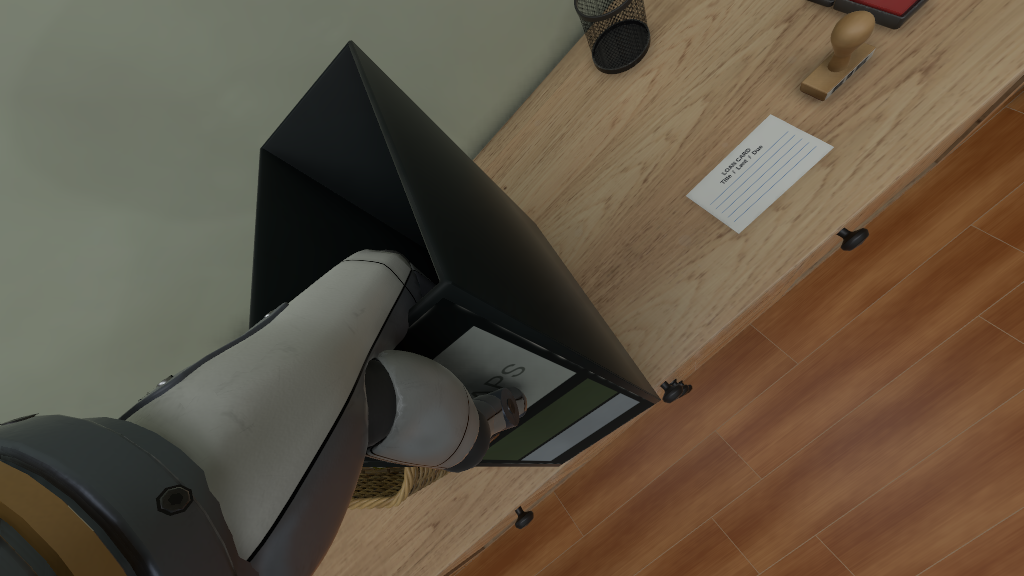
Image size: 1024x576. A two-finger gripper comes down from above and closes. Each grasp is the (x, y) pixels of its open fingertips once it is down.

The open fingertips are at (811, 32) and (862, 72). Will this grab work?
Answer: Yes

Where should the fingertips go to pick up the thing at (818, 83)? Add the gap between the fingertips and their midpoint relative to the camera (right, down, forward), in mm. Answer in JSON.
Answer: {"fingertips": [[801, 58], [893, 28]], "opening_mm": 72, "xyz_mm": [334, -244, 373]}

